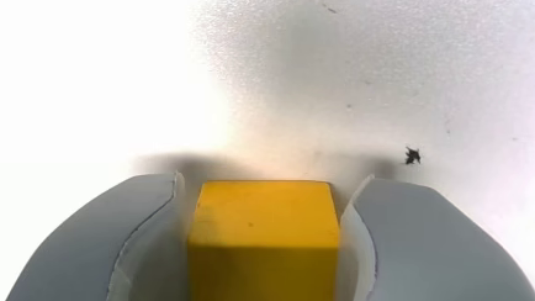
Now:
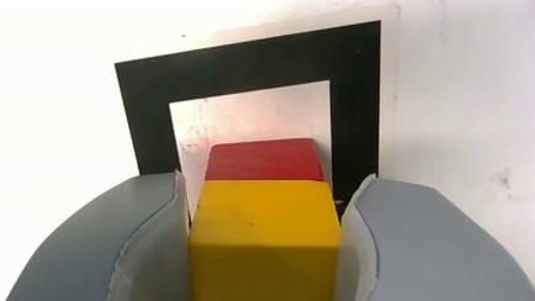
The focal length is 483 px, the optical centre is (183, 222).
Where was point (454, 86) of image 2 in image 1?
out of view
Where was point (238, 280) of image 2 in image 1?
moved
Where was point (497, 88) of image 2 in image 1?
out of view
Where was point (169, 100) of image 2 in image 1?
out of view
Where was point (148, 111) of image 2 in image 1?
out of view
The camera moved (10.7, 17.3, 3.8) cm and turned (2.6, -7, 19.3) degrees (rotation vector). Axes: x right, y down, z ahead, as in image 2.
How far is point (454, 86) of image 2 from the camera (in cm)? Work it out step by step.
Same point in image 1: out of view, so can't triangulate
Depth by eye ≈ 17.5 cm
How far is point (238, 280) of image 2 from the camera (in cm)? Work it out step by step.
Same point in image 1: it moved, so can't triangulate
Depth by eye ≈ 12.4 cm
